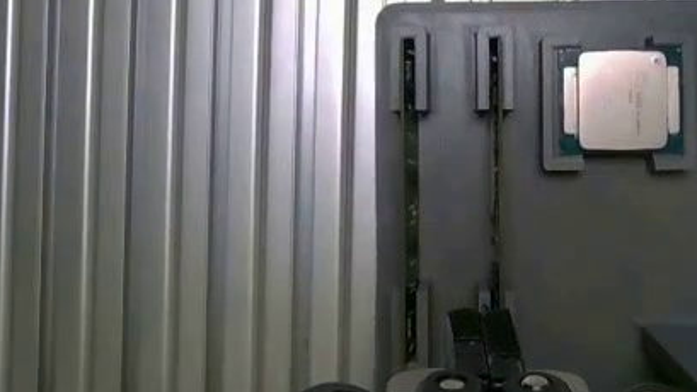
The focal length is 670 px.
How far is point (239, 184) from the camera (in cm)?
30.9
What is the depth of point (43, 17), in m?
0.314
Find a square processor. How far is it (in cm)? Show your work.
Location: (622, 101)
Opposite edges: (623, 50), (623, 150)
Apparent size = 150 - 50 = 100 px
Physical size ~ 4.2 cm
Depth = focal length * physical size / apparent size = 670 * 4.2 / 100 = 28.1 cm
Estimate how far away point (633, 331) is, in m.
0.293
